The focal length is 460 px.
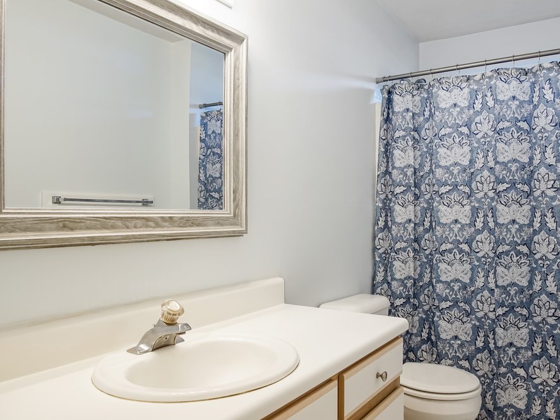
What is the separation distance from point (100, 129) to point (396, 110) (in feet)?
5.83

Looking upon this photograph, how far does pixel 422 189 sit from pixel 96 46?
1790 millimetres

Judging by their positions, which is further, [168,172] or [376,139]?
[376,139]

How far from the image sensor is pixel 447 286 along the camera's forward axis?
7.88ft

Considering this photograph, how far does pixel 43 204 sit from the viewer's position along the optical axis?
116 centimetres

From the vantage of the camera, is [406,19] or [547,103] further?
[406,19]

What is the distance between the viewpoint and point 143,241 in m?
1.36

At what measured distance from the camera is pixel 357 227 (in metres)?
2.52

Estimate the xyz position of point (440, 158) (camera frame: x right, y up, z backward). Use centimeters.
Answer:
(87, 28, -244)

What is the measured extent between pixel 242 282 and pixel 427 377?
1.04 meters

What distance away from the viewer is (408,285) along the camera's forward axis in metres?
2.51

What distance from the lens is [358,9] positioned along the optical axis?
2.50m

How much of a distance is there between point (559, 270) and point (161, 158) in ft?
6.15

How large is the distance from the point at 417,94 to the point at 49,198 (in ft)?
6.54

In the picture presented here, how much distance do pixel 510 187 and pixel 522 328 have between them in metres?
0.71

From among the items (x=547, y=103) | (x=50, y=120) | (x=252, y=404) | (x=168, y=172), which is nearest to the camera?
(x=252, y=404)

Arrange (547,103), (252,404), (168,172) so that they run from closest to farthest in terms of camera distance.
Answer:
(252,404) → (168,172) → (547,103)

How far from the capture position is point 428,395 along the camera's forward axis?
195cm

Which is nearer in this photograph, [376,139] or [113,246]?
[113,246]

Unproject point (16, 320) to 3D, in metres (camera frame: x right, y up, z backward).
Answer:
(-0.59, -0.25, -1.10)

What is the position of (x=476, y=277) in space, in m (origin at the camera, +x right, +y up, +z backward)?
(1.02, -0.35, -2.32)

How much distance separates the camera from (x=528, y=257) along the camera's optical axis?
2.19 meters

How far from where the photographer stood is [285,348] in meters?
1.19
